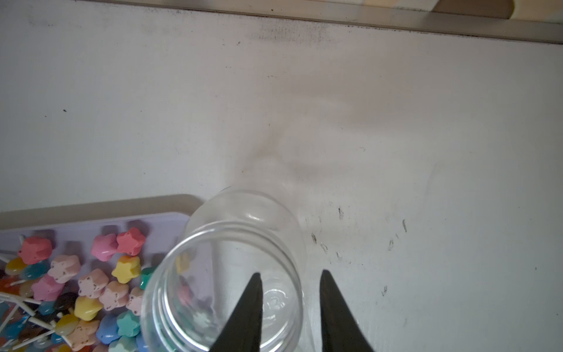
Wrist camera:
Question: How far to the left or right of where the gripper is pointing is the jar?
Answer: Left 9.4 centimetres.

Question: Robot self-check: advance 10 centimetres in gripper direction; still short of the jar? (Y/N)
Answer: N.

